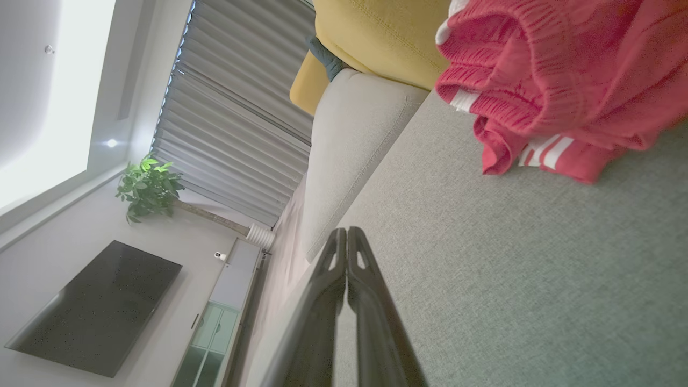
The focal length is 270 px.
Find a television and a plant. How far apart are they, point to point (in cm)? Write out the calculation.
Television: pixel (97, 307), depth: about 218.0 cm
Plant: pixel (148, 186), depth: about 306.3 cm
Gap in the image plane: about 114.4 cm
Depth gap = 306.3 - 218.0 = 88.3 cm
Distance = sqrt(gap in the image plane^2 + depth gap^2) = sqrt(114.4^2 + 88.3^2) = 144.5 cm
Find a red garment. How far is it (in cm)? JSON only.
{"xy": [559, 75], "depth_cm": 11.3}
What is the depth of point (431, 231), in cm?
23.9
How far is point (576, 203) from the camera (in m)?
0.147
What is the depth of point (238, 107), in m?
3.570
